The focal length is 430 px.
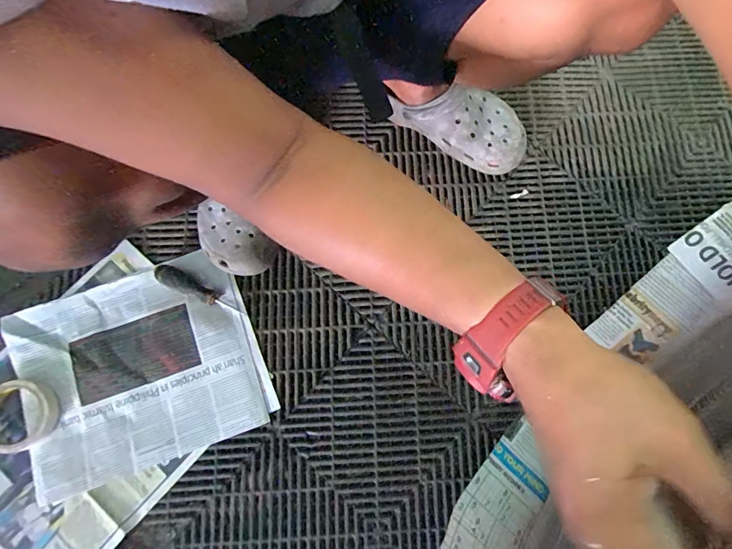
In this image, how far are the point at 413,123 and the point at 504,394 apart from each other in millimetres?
536

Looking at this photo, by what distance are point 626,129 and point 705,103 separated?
0.15 meters

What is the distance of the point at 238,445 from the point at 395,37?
564mm

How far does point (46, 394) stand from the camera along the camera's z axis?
0.67m

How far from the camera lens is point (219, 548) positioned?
59.6cm

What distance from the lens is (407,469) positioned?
0.59m

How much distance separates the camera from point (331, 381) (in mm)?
640

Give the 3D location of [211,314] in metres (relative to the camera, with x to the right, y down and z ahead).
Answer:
(-0.226, 0.062, 0.670)

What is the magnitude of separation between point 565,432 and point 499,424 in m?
0.43

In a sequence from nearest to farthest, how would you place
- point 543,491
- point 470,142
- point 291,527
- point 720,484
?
1. point 720,484
2. point 543,491
3. point 291,527
4. point 470,142

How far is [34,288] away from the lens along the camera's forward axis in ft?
2.44

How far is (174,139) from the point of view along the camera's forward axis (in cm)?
26.8

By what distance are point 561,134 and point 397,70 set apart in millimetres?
432

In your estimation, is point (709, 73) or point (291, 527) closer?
point (291, 527)

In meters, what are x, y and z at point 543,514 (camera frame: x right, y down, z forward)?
(0.176, 0.236, 0.395)

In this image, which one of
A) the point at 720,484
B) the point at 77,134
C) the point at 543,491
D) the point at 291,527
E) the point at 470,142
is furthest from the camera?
the point at 470,142

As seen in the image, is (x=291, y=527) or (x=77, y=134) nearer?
(x=77, y=134)

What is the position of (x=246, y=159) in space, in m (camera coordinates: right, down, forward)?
(-0.074, -0.072, 0.283)

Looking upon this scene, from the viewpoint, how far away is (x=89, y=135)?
255mm

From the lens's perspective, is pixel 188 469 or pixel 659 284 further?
pixel 188 469

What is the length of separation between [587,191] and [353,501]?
1.978 ft

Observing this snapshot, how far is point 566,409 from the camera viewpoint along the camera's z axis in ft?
0.64

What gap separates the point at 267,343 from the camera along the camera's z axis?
2.158 feet
